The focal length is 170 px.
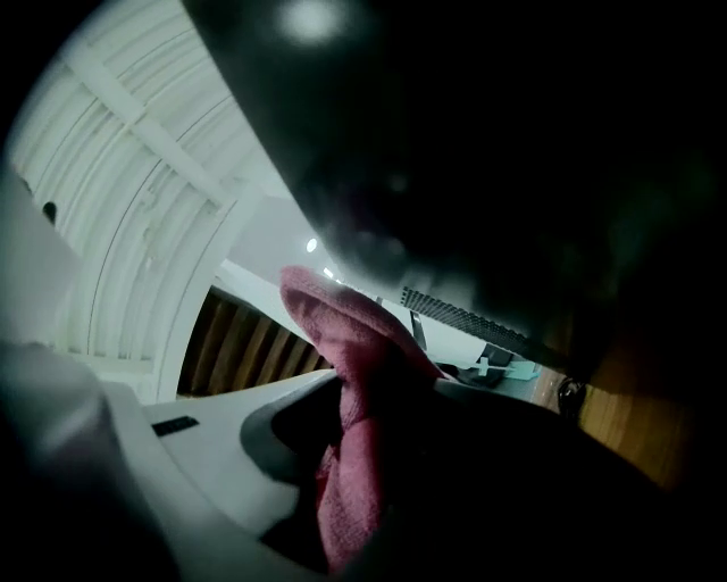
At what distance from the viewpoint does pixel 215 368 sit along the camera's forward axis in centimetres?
150.1

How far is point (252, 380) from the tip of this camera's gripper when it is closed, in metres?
2.415

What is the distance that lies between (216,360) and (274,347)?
2.333 ft

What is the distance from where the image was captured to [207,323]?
4.540ft

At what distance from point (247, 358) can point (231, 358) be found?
0.187 metres

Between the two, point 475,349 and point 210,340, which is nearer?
point 475,349

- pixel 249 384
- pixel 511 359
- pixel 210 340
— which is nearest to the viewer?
pixel 511 359

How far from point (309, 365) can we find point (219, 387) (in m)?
1.186

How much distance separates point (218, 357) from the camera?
1.526 metres

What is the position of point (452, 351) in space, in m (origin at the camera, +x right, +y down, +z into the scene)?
(0.614, 0.439, 1.054)

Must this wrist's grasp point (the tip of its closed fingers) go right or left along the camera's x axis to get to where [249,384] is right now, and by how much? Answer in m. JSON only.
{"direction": "left", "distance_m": 1.391}

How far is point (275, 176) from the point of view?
1.140m

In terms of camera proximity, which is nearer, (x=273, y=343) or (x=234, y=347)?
(x=234, y=347)

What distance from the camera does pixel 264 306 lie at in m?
1.085

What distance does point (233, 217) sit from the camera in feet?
4.052

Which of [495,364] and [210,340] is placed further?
[210,340]

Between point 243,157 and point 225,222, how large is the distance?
708 mm

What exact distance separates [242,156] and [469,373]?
273.6 centimetres

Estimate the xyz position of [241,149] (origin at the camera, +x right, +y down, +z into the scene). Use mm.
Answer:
(-1156, -1317, 1162)

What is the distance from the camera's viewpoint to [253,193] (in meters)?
1.311

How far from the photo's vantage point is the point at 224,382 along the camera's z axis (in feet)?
5.018

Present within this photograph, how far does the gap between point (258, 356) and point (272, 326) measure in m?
0.402

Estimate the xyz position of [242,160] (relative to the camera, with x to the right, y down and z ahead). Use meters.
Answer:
(-1.169, -1.234, 1.238)

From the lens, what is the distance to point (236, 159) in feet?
3.874

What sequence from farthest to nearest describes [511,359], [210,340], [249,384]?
[249,384] > [210,340] > [511,359]

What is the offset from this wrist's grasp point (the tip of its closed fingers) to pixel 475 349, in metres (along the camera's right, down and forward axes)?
(0.758, 0.360, 0.883)
